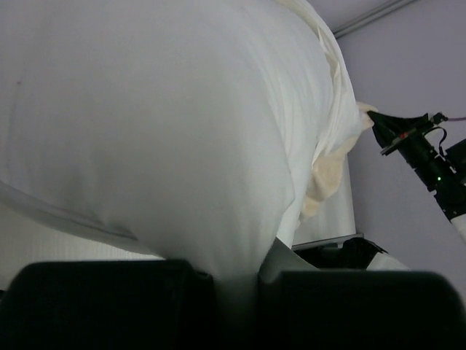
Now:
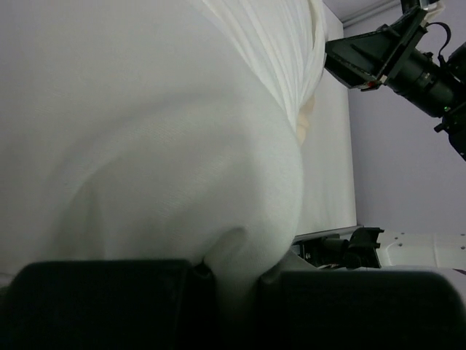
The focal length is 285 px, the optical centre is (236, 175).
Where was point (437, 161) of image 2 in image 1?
hidden
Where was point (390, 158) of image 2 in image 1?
[386, 165]
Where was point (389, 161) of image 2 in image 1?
[384, 168]
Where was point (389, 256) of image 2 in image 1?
[384, 264]
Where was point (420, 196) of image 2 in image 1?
[417, 202]
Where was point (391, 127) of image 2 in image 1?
hidden
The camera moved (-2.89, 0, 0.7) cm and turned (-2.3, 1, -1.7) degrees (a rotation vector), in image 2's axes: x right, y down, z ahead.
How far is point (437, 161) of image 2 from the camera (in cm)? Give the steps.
Same point in image 1: hidden, so can't triangulate
Estimated depth ≈ 81.6 cm
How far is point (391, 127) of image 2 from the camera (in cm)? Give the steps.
Same point in image 1: hidden, so can't triangulate
Estimated depth ≈ 90.4 cm
